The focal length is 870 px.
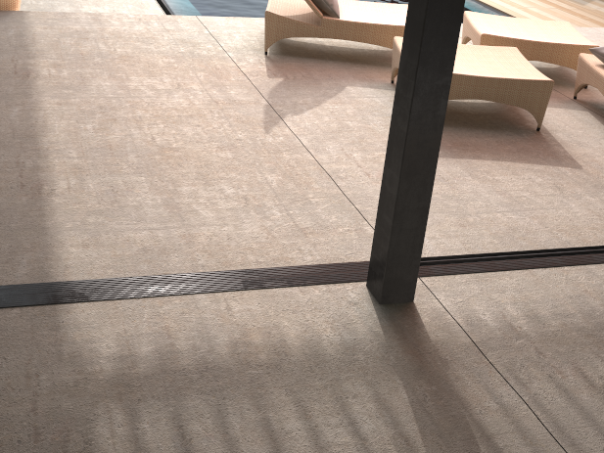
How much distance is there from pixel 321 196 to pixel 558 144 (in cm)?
161

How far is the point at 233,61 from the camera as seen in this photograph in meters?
5.35

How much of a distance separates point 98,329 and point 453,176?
2.00 metres

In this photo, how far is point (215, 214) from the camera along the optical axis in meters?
3.41

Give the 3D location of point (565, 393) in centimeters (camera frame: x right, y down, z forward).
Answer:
(76, 48, 258)

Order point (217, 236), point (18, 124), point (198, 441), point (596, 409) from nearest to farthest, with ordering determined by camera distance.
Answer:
point (198, 441) → point (596, 409) → point (217, 236) → point (18, 124)

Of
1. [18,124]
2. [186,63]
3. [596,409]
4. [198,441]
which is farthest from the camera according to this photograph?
[186,63]

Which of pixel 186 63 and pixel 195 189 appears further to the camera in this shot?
pixel 186 63

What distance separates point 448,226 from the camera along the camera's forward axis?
3542mm

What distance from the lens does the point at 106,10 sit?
743cm

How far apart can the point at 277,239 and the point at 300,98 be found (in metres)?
1.73

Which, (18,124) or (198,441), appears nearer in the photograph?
(198,441)

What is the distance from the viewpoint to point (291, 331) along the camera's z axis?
271 cm

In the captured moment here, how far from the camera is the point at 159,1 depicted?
811 centimetres

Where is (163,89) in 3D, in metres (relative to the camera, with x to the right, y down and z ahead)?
(-0.76, -0.75, 4.71)

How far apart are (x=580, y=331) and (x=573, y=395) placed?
375 millimetres

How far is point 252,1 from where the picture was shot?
8.41 m

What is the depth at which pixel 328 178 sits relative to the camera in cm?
385

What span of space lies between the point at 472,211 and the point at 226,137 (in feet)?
4.06

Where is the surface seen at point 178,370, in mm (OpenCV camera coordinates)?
(-344, 396, 2476)

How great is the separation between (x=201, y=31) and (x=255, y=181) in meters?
2.53

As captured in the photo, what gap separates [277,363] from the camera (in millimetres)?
2558

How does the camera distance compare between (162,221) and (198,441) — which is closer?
(198,441)
